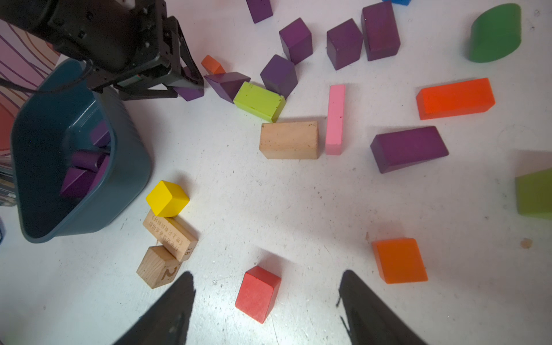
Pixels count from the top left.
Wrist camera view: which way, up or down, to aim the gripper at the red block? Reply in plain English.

The gripper should go down.

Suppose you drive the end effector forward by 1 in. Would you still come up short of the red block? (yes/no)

yes

